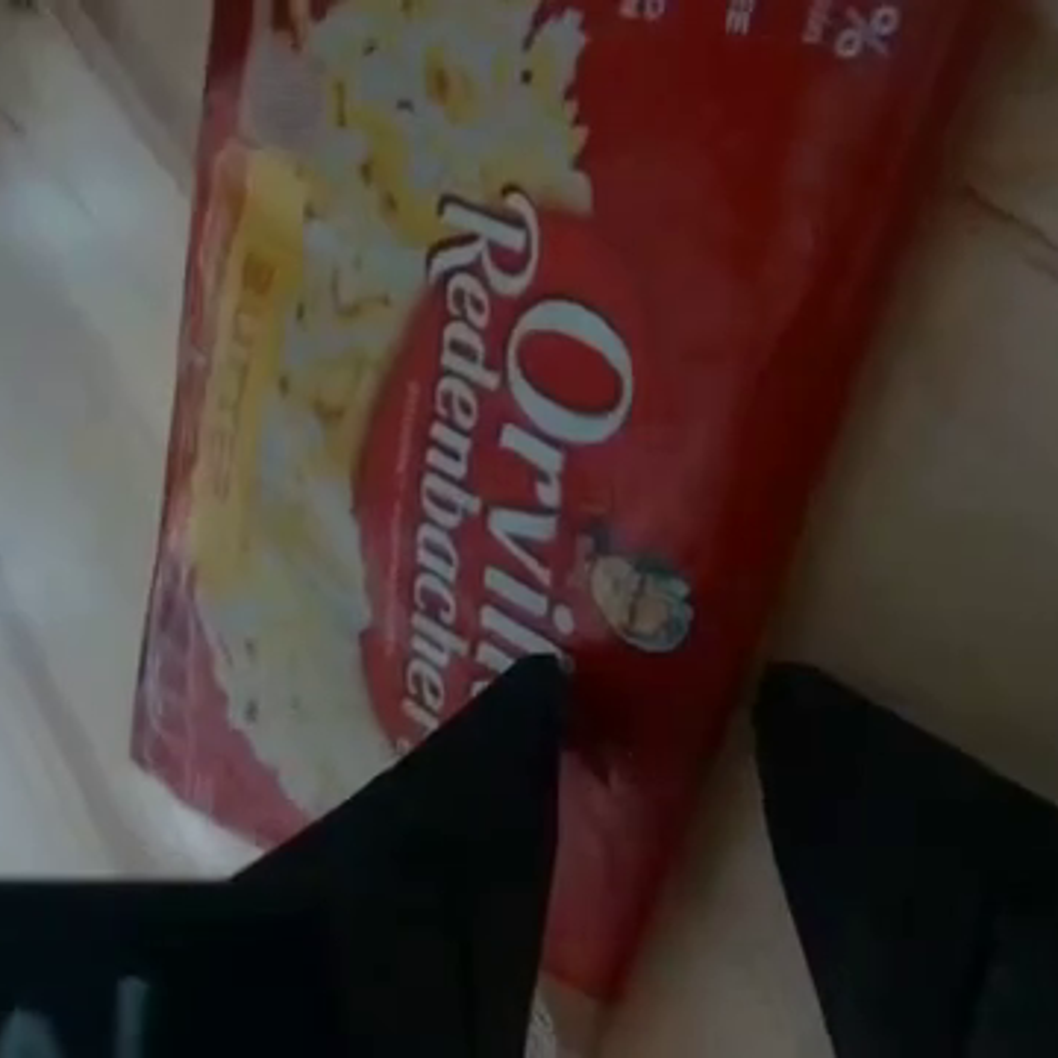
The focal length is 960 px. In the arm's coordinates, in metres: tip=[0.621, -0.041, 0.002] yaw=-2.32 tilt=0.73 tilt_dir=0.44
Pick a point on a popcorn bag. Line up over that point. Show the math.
Popcorn bag: at (556, 204)
Where the gripper would land: (679, 703)
Error right in the picture ≈ -0.007 m
Error up in the picture ≈ 0.055 m
Picture right, in the arm's axes = (cos(yaw), sin(yaw)) = (cos(-2.32), sin(-2.32)) = (-0.681, -0.732)
Picture up, in the arm's axes = (-sin(yaw), cos(yaw)) = (0.732, -0.681)
Move = error right · picture right + error up · picture up = -0.007 · (-0.681, -0.732) + 0.055 · (0.732, -0.681) = (0.045, -0.032) m
New position = tip + move = (0.621, -0.041) + (0.045, -0.032) = (0.666, -0.073) m
Length of the move = √(0.045² + (-0.032)²) = 0.055 m
Lined up already (within 0.02 m)? 0.055 ≥ 0.02, so no
